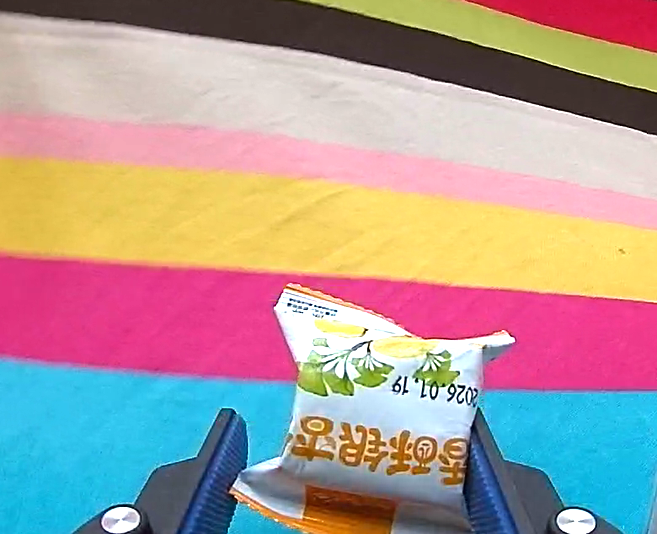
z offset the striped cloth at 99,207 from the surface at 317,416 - 9 cm
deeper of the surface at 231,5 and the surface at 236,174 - The surface at 231,5
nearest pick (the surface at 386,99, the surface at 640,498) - The surface at 640,498
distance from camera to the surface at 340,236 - 20 cm
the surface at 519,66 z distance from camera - 28 cm
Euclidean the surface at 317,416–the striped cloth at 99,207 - 14 cm
